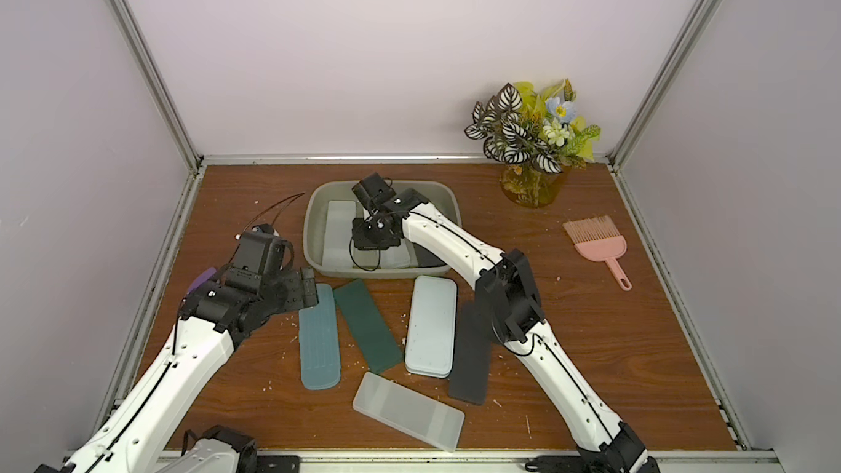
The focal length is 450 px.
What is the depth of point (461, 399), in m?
0.829
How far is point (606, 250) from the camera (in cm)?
104.1
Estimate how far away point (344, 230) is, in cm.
106.1
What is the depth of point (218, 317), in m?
0.529
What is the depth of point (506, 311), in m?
0.663
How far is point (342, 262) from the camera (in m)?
1.006
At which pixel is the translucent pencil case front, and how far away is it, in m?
(416, 415), 0.804 m
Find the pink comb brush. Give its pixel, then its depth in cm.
(597, 239), 105.9 cm
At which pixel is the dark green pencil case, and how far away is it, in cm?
(378, 349), 89.5 cm
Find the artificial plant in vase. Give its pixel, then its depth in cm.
(536, 137), 93.1 cm
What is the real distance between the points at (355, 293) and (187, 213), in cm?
51.5
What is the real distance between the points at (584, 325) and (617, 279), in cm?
15.0
